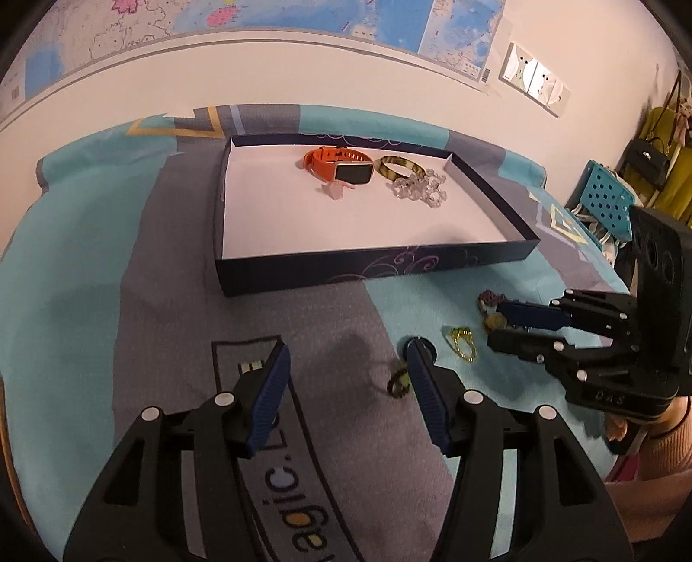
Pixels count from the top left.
Which is nearest the camera out of pixel (287,393) and pixel (245,201)? pixel (287,393)
How far does pixel (443,318) lie from the point of view of this shot? No need to be exact. 7 inches
Say whether pixel (270,207) is located less than 10 inches from the camera that shot this. (yes/no) yes
What's the 3D distance pixel (504,218) to pixel (287,393)? No need to be exact. 11 inches
Who's farther from the camera here, pixel (542,127) or pixel (447,110)? pixel (542,127)
How far from the camera would you say pixel (504,218) is? No need to be exact. 11 inches
Give me the direct distance from pixel (542,127) to pixel (447,110). No need to be exact. 12 inches
